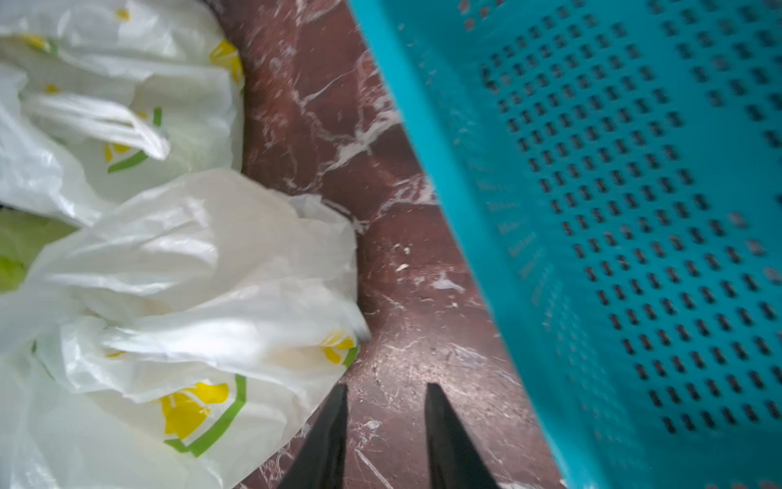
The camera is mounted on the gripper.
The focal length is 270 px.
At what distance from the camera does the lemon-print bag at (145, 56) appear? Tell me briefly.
About 9.3 inches.
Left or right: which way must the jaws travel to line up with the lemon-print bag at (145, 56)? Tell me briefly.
Left.
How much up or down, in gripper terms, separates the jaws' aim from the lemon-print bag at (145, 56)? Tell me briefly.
4.5 inches up relative to the gripper axis.
